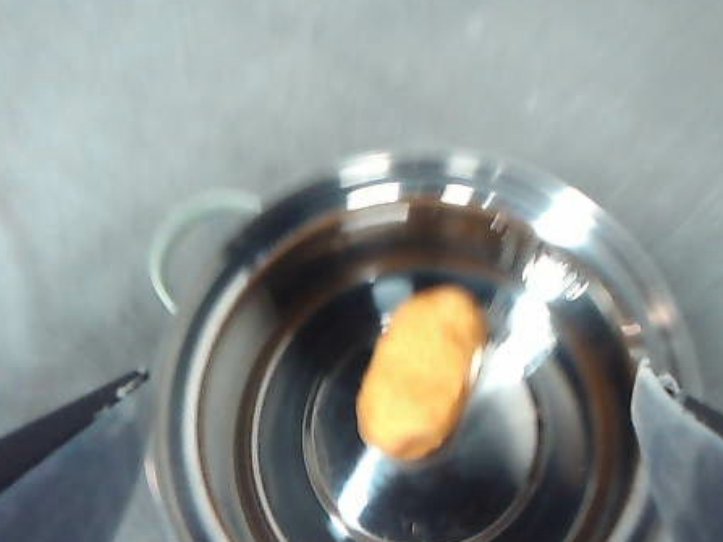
the spot at <707, 67> z distance from camera: 507 millimeters
the spot at <253, 127> compared to the spot at <406, 183>, nearer: the spot at <406, 183>
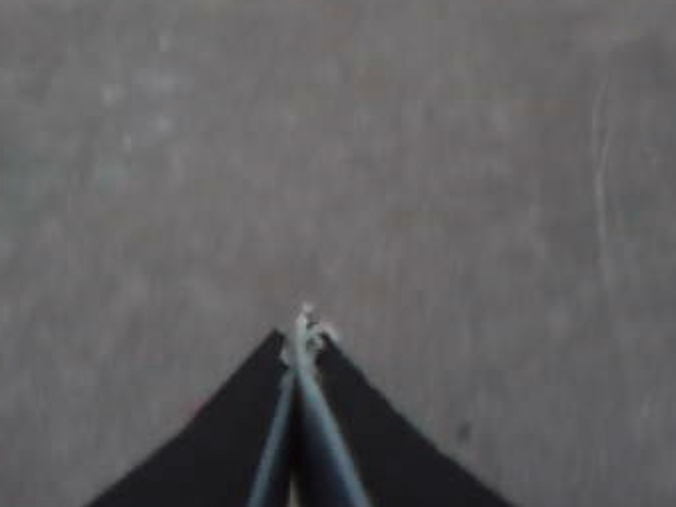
the spot at <500, 384> z distance from camera: 333 millimeters
the spot at <295, 140> compared to the spot at <144, 42>, nearer: the spot at <295, 140>
